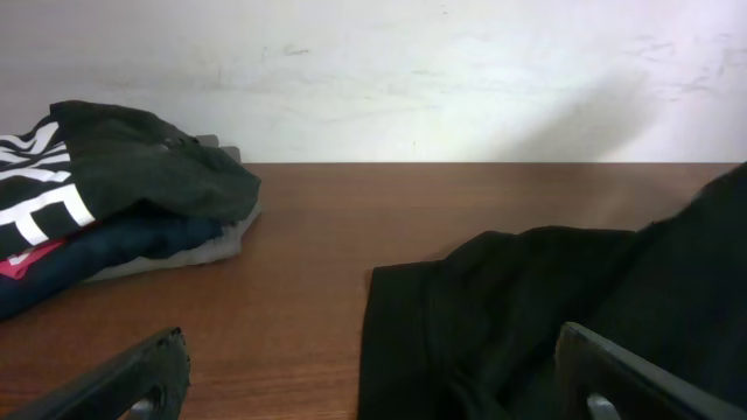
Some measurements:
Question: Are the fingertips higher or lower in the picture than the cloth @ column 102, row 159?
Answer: Lower.

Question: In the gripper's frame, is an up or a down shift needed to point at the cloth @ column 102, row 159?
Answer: Down.

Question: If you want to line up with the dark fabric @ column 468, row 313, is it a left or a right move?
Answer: Right.

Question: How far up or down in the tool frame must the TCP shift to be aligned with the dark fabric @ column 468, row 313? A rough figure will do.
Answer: 16 cm down.

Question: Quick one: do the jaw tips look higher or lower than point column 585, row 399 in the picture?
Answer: Higher.

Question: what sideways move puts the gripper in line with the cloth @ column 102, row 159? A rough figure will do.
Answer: 24 cm left.

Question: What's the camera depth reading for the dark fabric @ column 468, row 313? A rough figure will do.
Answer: 35 cm.

